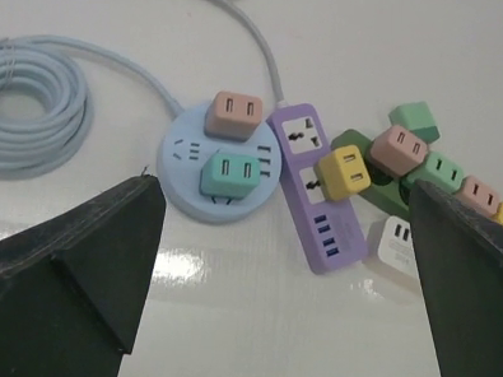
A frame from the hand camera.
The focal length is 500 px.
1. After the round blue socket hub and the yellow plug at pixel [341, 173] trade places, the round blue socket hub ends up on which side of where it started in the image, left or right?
right
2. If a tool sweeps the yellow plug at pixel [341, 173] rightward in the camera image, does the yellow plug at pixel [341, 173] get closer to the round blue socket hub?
no
